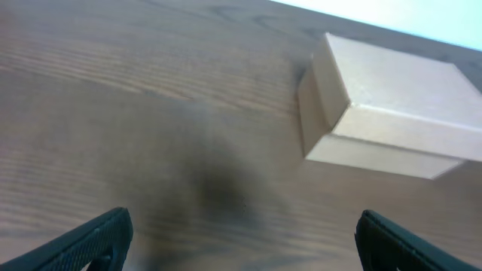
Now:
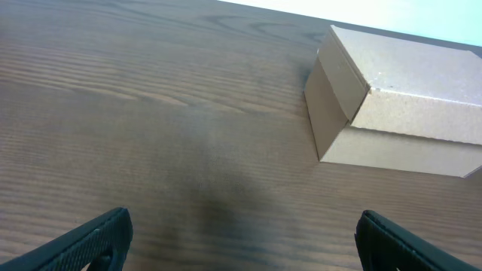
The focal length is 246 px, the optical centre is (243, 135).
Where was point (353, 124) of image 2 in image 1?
[335, 132]
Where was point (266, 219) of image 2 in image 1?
[253, 209]
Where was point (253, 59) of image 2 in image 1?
[252, 55]
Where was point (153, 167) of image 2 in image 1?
[156, 158]
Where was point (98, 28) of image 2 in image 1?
[103, 16]
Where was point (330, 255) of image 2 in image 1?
[305, 242]
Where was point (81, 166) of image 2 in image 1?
[93, 155]
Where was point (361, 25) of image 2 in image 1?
[361, 22]
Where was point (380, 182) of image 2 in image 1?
[357, 180]
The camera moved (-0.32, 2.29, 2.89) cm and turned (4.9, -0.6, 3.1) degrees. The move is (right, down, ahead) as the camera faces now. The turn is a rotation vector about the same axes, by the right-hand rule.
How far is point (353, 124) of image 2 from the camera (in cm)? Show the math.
Same point in image 1: (335, 132)
Lens distortion: small
With the camera's turn undone = (335, 132) rotated by (-4.9, 0.6, -3.1) degrees = (338, 148)
Parallax in y = 148 - 124 = 24 px
Pixels from centre = 148 - 135 = 13 px
Depth = (focal length * move down - pixels from centre * move ahead) / parallax = (246 * 2.29 - 13 * 2.89) / 24 = (563.34 - 37.57) / 24 = 525.77 / 24 = 21.9 cm
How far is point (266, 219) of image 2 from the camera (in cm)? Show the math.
Same point in image 1: (253, 209)
Lens distortion: small
With the camera's turn undone = (253, 209) rotated by (-4.9, 0.6, -3.1) degrees = (261, 232)
Parallax in y = 232 - 219 = 13 px
Pixels from centre = 232 - 135 = 97 px
Depth = (focal length * move down - pixels from centre * move ahead) / parallax = (246 * 2.29 - 97 * 2.89) / 13 = (563.34 - 280.33) / 13 = 283.01 / 13 = 21.8 cm
